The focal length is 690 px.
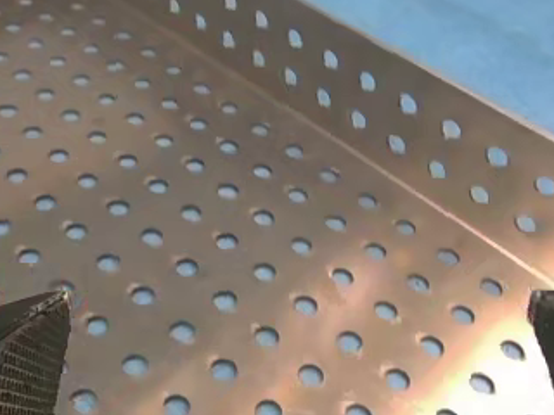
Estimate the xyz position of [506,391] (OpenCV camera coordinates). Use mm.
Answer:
(61, 49, 187)

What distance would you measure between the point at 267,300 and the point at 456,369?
55 mm

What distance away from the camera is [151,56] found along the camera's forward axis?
0.275m

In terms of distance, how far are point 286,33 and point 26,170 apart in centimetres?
10.3

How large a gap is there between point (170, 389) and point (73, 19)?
0.175 m

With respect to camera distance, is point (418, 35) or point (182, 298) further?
point (418, 35)

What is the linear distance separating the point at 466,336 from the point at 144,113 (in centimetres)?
13.4

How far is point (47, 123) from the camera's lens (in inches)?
9.39

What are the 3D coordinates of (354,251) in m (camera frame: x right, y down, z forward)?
(0.023, 0.014, 0.217)

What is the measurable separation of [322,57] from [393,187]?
5.1cm

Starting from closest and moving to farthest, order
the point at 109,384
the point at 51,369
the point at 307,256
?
the point at 51,369 < the point at 109,384 < the point at 307,256

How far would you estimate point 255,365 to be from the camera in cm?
18.3

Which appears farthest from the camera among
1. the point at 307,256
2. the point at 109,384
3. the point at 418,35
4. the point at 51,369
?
the point at 418,35

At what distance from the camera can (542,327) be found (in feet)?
0.340

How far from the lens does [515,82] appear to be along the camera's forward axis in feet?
0.919

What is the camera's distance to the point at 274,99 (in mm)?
264

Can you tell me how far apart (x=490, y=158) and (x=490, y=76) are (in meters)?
0.073

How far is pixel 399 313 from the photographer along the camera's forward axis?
0.660 ft

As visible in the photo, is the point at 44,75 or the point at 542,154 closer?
the point at 542,154

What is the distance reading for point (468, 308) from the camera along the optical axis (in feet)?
0.678

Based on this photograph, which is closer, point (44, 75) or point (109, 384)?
point (109, 384)

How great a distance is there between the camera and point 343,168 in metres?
0.243

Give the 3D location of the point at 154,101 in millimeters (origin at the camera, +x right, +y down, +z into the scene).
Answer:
(-46, -40, 255)
